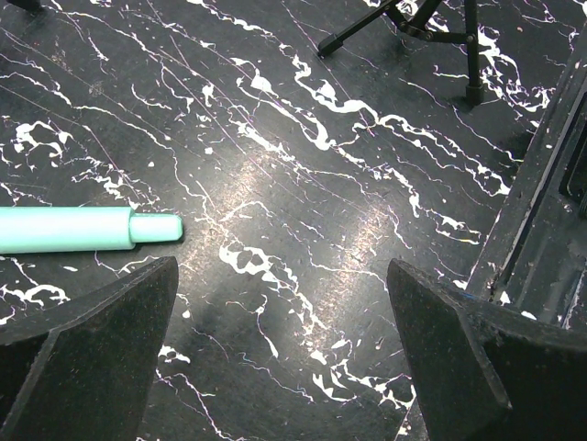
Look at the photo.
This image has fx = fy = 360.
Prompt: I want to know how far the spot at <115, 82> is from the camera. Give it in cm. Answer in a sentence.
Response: Along the camera's viewing axis, the spot at <115, 82> is 30.7 centimetres out.

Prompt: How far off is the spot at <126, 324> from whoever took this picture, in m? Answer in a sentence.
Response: The camera is separated from the spot at <126, 324> by 0.102 metres.

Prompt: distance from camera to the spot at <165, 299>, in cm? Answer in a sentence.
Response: The spot at <165, 299> has a depth from the camera of 13.6 centimetres.

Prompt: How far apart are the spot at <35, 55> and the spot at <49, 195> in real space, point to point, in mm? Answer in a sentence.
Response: Going straight from the spot at <35, 55> to the spot at <49, 195> covers 124 millimetres.

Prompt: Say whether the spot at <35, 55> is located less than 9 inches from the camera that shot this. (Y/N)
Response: N.

